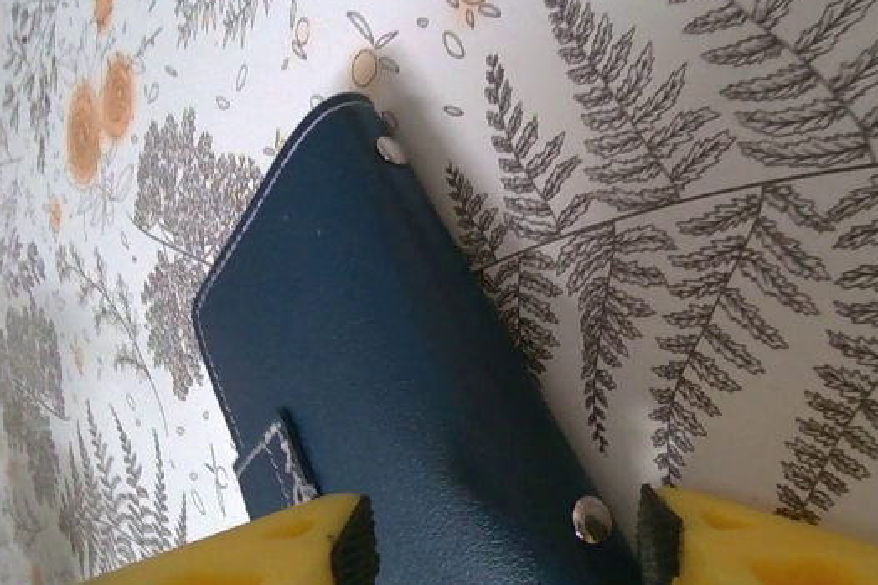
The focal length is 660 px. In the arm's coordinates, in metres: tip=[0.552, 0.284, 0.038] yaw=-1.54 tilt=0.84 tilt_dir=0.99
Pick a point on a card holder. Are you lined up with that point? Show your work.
Card holder: pixel (411, 389)
Going straight down, the gripper lands at: (519, 515)
Offset right in the image ≈ -0.022 m
Offset up in the image ≈ 0.017 m
Image right, in the arm's axes = (cos(yaw), sin(yaw)) = (cos(-1.54), sin(-1.54)) = (0.031, -1.000)
Image up, in the arm's axes = (-sin(yaw), cos(yaw)) = (1.000, 0.031)
Move = offset right × image right + offset up × image up = -0.022 × (0.031, -1.000) + 0.017 × (1.000, 0.031) = (0.016, 0.023) m
Goal = tip + move = (0.552, 0.284) + (0.016, 0.023) = (0.568, 0.307) m
Length of the move = √(0.016² + 0.023²) = 0.028 m
Lined up (within 0.02 m)? 0.028 ≥ 0.02, so no
